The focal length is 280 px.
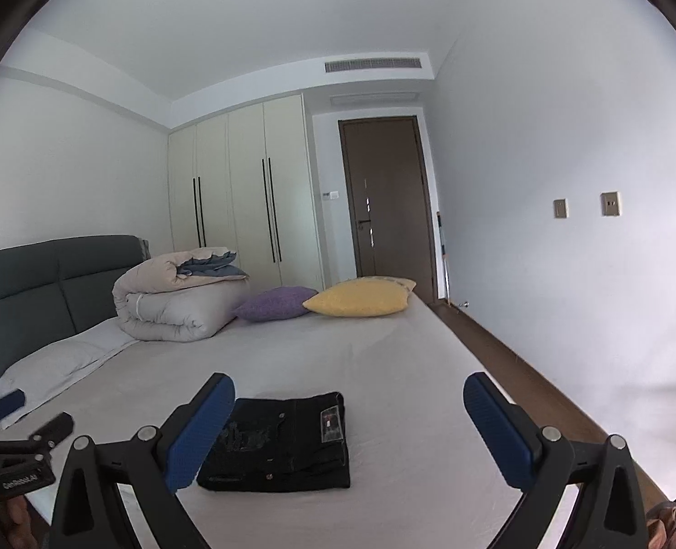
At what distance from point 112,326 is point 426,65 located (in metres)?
3.457

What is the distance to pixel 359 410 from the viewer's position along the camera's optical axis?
1.645 feet

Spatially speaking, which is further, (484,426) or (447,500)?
(447,500)

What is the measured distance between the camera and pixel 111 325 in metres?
1.223

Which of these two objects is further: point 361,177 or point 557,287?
point 361,177

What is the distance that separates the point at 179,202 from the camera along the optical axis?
287.4 cm

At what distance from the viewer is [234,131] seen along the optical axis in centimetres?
272.4

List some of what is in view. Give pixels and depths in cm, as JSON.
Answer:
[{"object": "smooth white bed sheet", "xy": [393, 363], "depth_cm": 67.9}]

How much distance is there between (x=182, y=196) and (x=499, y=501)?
352.7 centimetres

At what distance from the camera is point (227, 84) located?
2.497 meters

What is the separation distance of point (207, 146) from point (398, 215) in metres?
2.380

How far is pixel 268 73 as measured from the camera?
2.436 m

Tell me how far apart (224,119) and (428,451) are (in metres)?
3.446

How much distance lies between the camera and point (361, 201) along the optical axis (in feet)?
10.581

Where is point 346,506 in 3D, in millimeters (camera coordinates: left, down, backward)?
(-9, 298, -274)

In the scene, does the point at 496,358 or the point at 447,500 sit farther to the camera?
the point at 496,358

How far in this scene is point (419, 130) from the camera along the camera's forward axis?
299.2 centimetres

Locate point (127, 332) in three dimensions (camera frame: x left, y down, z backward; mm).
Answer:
(1122, 292, -1173)
